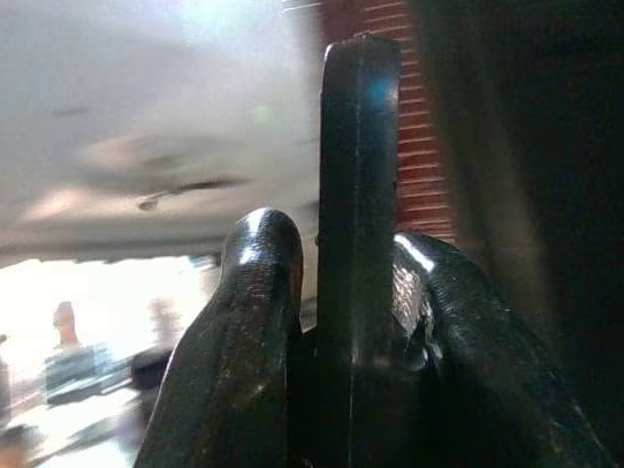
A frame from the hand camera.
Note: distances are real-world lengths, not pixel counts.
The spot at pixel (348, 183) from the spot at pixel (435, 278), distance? Around 20 mm.
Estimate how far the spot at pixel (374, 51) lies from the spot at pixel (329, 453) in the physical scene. Around 59 mm.
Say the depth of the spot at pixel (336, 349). Around 67 mm.
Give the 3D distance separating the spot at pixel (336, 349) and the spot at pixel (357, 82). Around 39 mm.
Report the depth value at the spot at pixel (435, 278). Around 72 mm.
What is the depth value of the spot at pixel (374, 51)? Around 70 mm.
